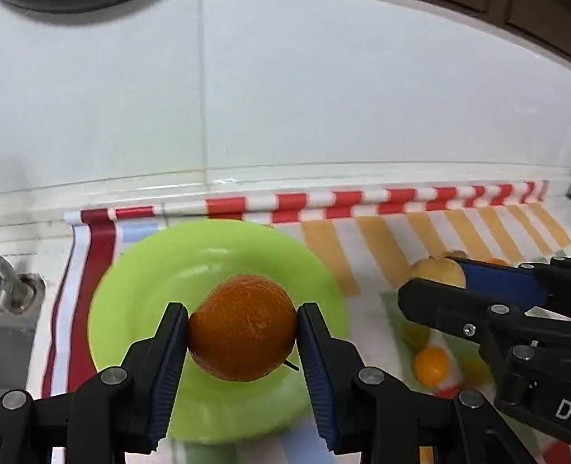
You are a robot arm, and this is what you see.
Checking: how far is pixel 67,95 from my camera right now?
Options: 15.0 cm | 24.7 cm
24.7 cm
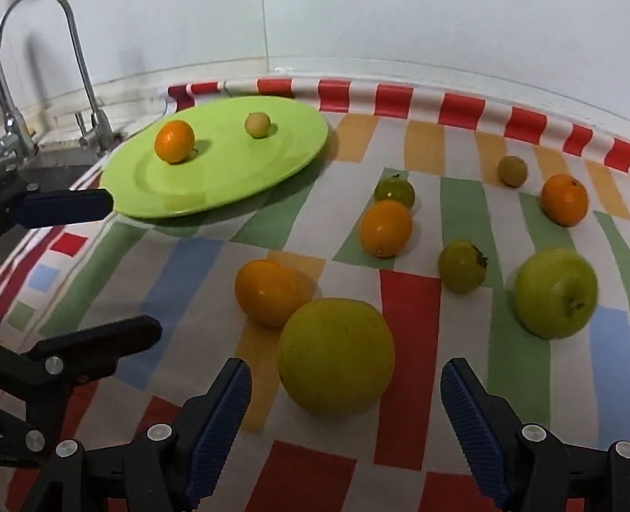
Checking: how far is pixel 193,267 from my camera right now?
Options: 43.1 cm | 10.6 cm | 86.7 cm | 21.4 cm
21.4 cm
